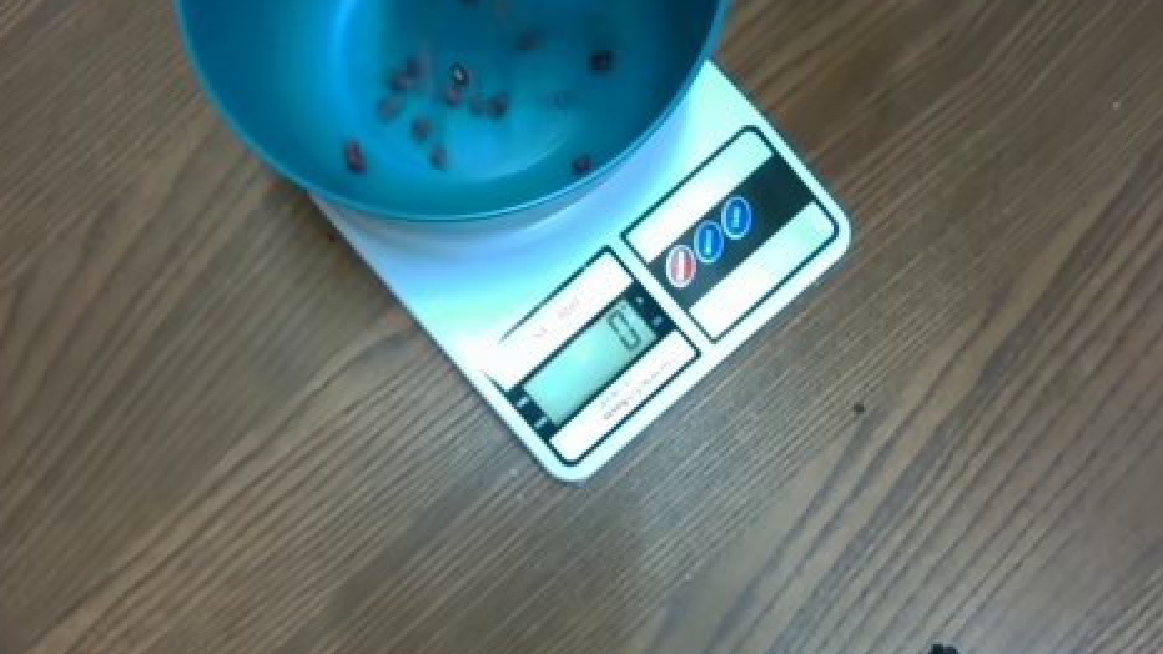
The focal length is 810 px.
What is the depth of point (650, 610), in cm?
32.1
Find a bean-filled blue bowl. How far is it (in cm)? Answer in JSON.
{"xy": [440, 93], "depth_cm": 30.6}
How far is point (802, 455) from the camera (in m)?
0.323
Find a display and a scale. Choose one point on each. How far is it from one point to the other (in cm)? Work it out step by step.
Display: pixel (607, 348), depth ≈ 31.3 cm
Scale: pixel (585, 298), depth ≈ 31.2 cm
Gap in the image plane ≈ 2.1 cm
Depth gap = 31.3 − 31.2 = 0.1 cm
Total distance = √(gap in the image plane² + depth gap²) = √(2.1² + 0.1²) = 2.1 cm
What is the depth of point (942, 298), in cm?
32.5
